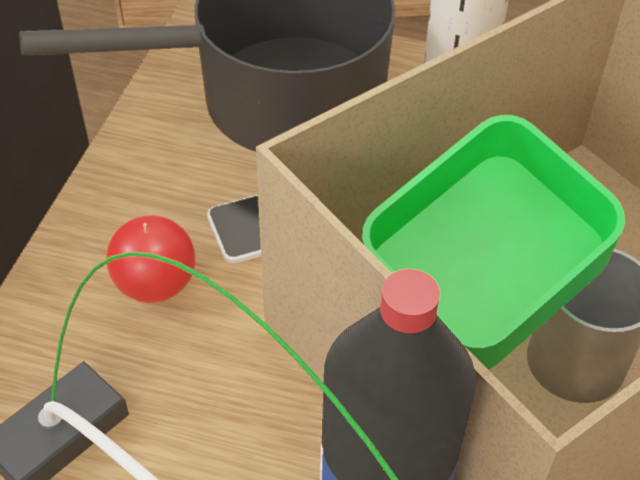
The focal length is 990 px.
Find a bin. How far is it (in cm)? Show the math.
Position in the image: (499, 233)
Opposite edges: (432, 163), (568, 300)
Apparent size = √((568 - 432)² + (300 - 163)²) = 193 px
Real size ≈ 14.5 cm
Distance = focal length · real size / apparent size = 990 · 14.5 / 193 = 74.4 cm
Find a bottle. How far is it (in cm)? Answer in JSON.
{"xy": [397, 388], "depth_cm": 53.3}
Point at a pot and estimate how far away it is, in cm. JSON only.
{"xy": [264, 42], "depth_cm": 112.7}
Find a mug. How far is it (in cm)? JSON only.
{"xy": [588, 349], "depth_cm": 77.1}
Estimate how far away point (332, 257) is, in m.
0.688
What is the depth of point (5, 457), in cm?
76.0
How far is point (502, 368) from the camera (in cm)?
84.9
